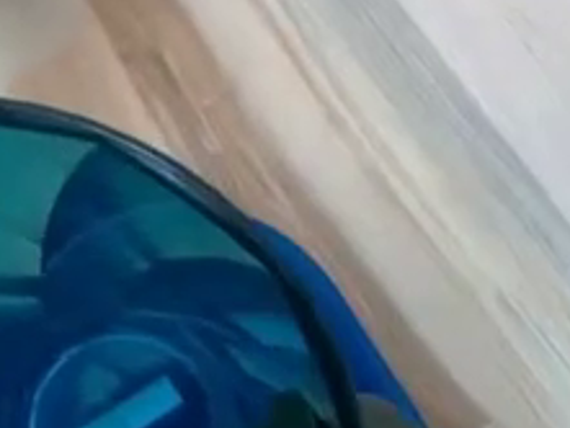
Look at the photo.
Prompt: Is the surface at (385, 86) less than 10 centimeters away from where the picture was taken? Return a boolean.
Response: false

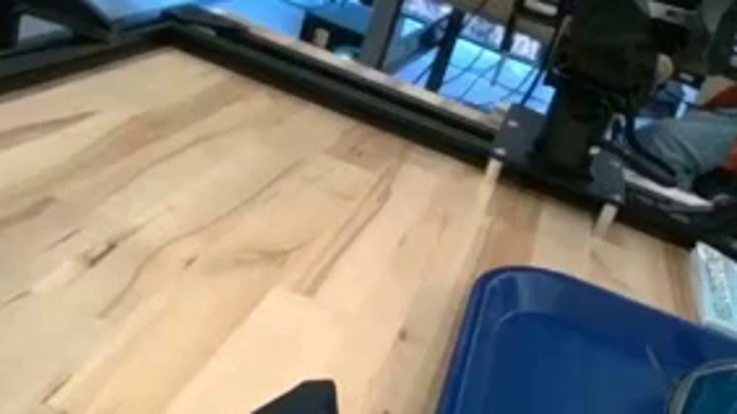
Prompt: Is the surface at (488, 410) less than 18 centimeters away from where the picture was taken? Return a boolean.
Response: false

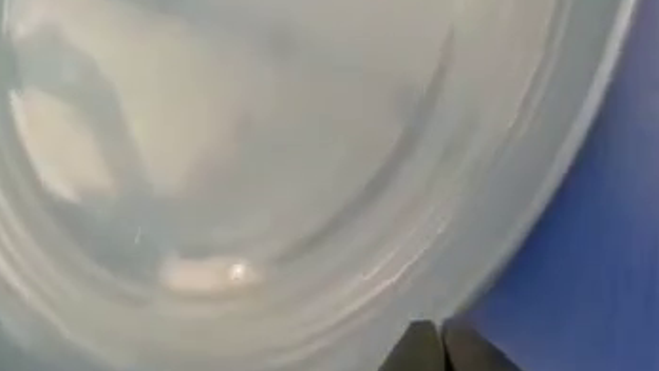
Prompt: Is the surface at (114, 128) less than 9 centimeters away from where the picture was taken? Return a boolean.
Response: false

